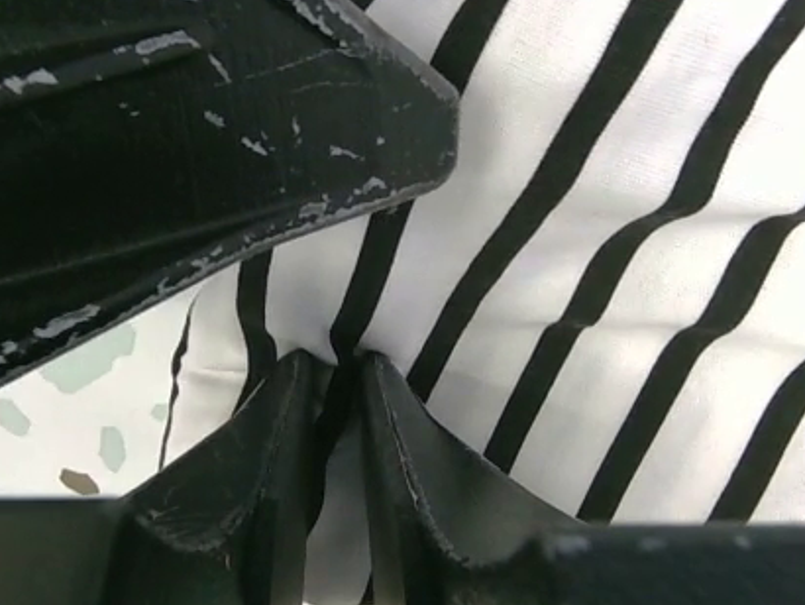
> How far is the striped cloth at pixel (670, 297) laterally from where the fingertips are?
About 5.8 centimetres to the right.
